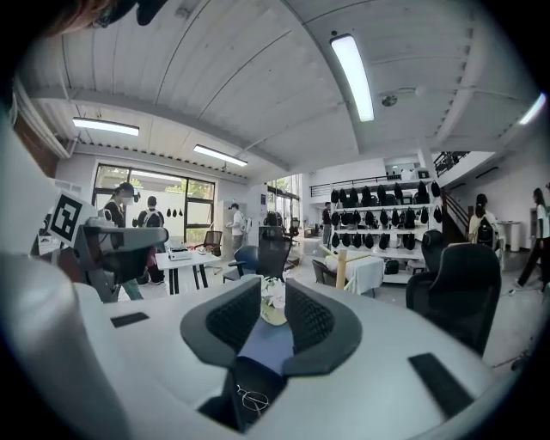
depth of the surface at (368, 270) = 1.38 m
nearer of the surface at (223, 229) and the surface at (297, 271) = The surface at (297, 271)
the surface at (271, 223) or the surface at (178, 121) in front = The surface at (178, 121)
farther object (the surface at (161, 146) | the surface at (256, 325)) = The surface at (161, 146)
